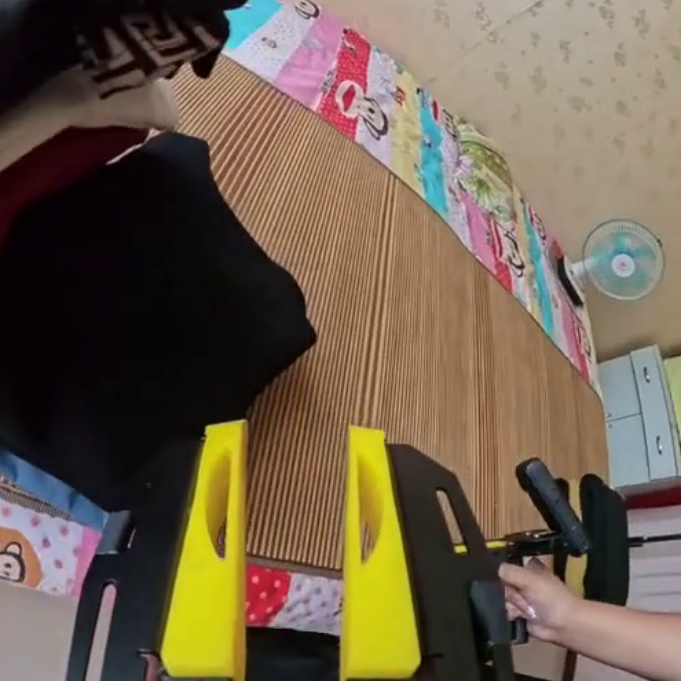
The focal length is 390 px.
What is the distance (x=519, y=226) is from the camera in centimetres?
126.8

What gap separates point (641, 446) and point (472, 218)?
167.7cm

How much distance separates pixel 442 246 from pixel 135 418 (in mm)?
698

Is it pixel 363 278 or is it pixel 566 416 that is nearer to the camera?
pixel 363 278

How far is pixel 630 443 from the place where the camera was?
177.3 cm

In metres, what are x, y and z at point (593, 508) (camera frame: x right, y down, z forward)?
(0.598, 0.346, 0.735)

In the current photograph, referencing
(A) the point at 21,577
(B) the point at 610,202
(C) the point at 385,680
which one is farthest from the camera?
(B) the point at 610,202

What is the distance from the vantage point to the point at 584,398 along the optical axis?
1148 mm

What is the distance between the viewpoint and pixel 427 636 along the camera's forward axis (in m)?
0.057

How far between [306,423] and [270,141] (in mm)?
430

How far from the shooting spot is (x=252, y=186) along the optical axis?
1.634 feet

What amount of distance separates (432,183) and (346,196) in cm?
37.8

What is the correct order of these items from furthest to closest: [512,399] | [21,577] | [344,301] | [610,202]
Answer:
[610,202] → [512,399] → [344,301] → [21,577]

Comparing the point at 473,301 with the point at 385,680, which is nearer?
the point at 385,680

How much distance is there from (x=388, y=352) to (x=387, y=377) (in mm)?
39

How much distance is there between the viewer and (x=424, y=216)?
0.791m

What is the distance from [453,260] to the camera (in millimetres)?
807

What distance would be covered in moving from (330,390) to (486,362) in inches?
16.61

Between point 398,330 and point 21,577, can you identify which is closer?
point 21,577

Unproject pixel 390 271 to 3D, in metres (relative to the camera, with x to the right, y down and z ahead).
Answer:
(0.079, -0.111, 0.625)

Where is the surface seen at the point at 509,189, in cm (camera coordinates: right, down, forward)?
(54.6, -50.9, 118.6)

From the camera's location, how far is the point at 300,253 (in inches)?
19.85

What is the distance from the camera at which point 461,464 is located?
579mm
